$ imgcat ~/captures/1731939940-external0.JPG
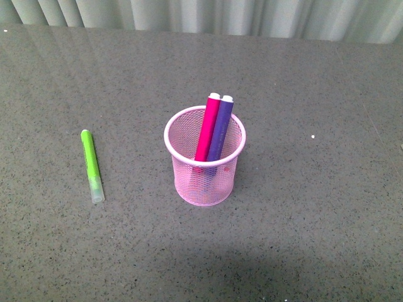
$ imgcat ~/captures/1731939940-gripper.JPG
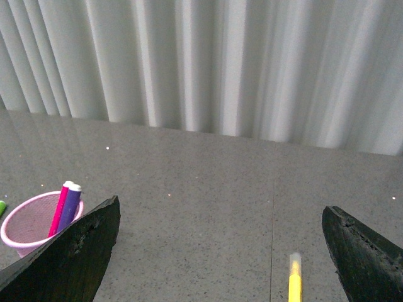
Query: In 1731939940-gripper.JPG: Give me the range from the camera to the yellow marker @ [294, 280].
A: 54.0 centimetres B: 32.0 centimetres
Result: B
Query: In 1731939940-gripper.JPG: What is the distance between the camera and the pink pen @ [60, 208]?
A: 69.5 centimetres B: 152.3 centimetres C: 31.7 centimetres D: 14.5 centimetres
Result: C
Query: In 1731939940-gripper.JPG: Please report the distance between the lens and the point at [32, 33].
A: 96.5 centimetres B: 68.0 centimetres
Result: B
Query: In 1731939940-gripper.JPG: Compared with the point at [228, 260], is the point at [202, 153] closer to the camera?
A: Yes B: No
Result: B
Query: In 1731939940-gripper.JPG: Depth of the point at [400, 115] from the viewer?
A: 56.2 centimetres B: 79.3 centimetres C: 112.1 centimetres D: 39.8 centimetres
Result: A
